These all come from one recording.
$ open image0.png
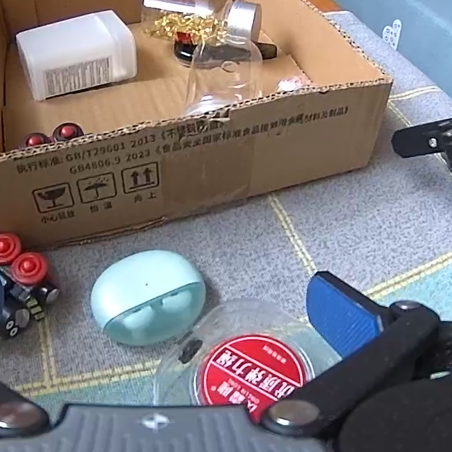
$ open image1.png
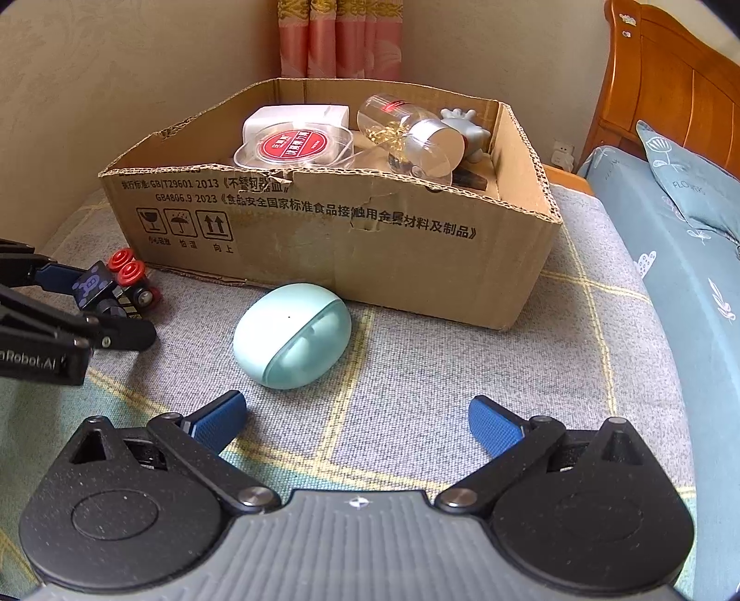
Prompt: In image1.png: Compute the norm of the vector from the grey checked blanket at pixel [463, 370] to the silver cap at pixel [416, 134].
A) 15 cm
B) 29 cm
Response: A) 15 cm

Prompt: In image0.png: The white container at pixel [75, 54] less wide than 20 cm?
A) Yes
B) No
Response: A) Yes

